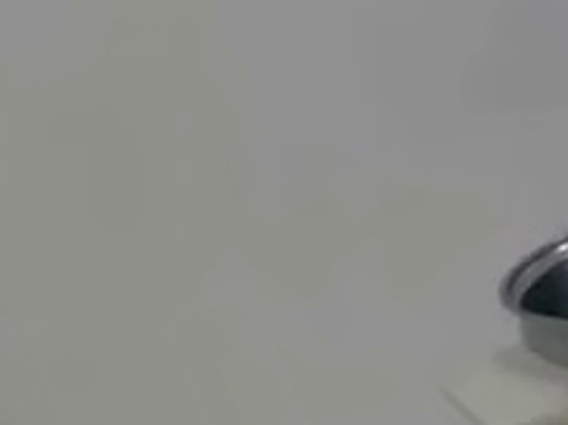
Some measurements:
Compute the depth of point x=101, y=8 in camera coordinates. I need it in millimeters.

The depth is 687 mm.

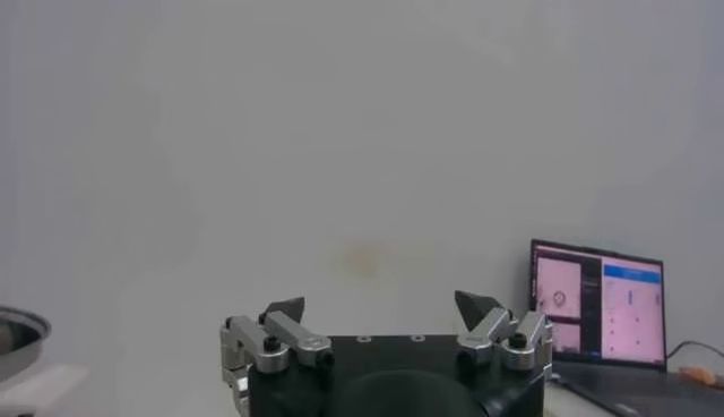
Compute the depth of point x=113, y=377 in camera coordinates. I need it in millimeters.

The depth is 629 mm.

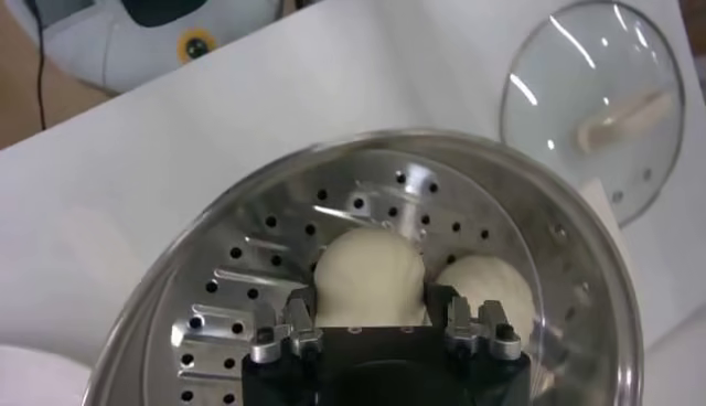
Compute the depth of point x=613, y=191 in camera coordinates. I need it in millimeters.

The depth is 483 mm.

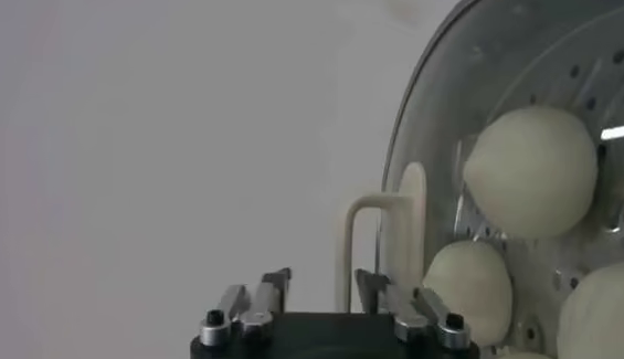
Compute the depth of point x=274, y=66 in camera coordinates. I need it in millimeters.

The depth is 529 mm.

